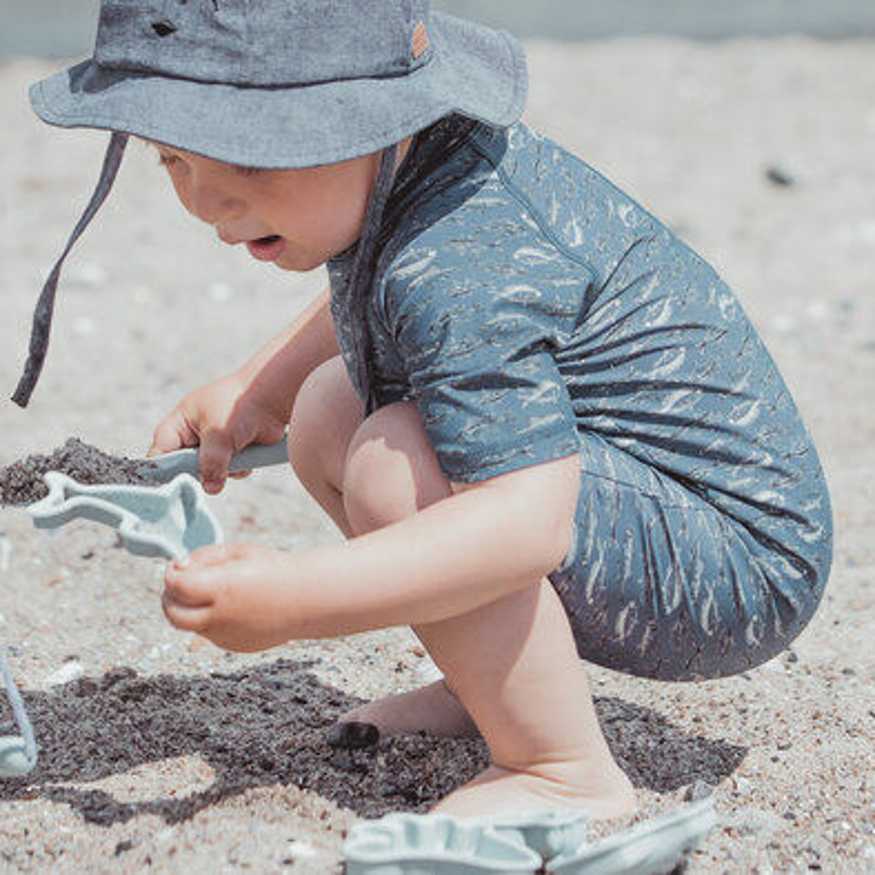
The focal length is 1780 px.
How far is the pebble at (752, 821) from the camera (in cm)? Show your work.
Opposite edges: (720, 819), (784, 823)
Actual size ≈ 7.9 cm
Apparent size = √((784 − 720)² + (823 − 819)²) = 64 px
Depth = focal length × actual size ÷ apparent size = 1780 × 7.9 ÷ 64 = 219.7 cm
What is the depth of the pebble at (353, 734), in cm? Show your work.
Opposite edges: (325, 736), (381, 736)
Actual size ≈ 7.7 cm
Apparent size = 381 − 325 = 56 px
Depth = focal length × actual size ÷ apparent size = 1780 × 7.7 ÷ 56 = 244.8 cm
